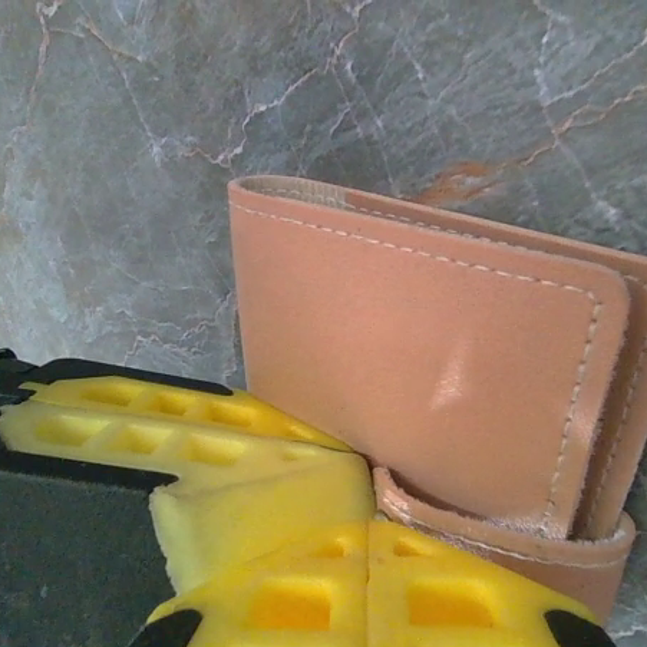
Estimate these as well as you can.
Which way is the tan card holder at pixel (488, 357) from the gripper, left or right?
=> Pretty sure it's right.
